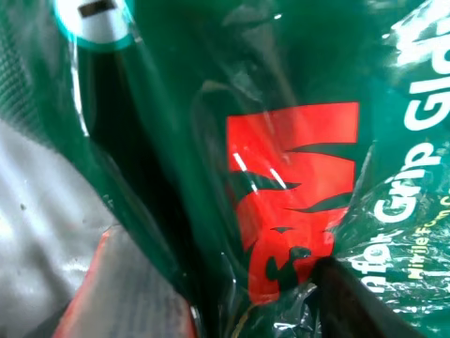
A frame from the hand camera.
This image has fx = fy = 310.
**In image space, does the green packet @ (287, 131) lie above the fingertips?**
yes

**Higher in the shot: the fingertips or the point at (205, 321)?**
the fingertips

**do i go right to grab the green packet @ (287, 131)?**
yes

